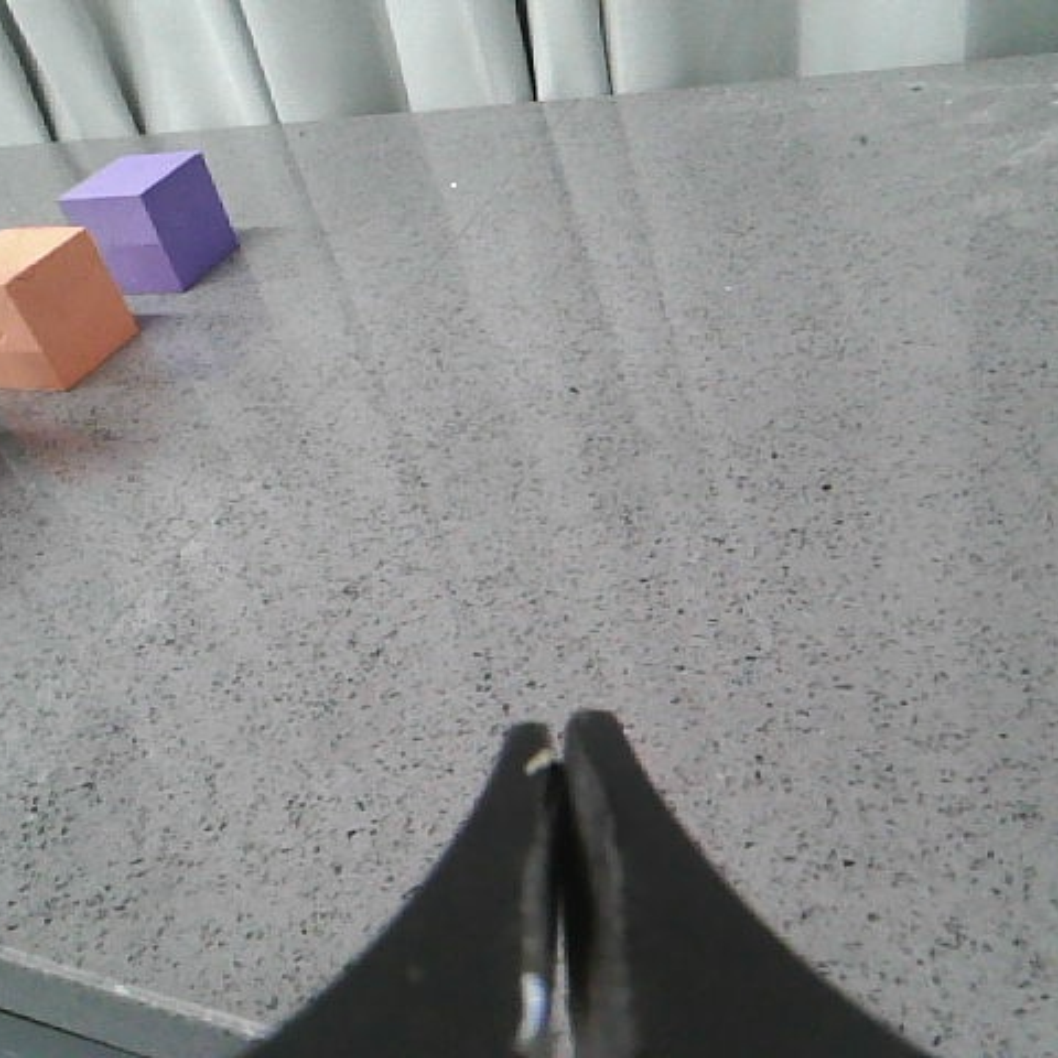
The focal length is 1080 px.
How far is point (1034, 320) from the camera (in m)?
0.409
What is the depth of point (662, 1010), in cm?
6.5
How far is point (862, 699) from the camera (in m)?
0.287
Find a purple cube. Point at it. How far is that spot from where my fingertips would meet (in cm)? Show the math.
Where the fingertips would meet: at (579, 799), depth ≈ 11.7 cm
Purple cube: at (150, 208), depth ≈ 60.9 cm
Forward = object depth − fingertip depth = 60.9 − 11.7 = 49.2 cm
Right of the fingertips ≈ -23.7 cm
Down from the fingertips ≈ -19.9 cm
Straight-line distance = √(forward² + right² + down²) = √(49.2² + (-23.7)² + (-19.9)²) = 58.1 cm
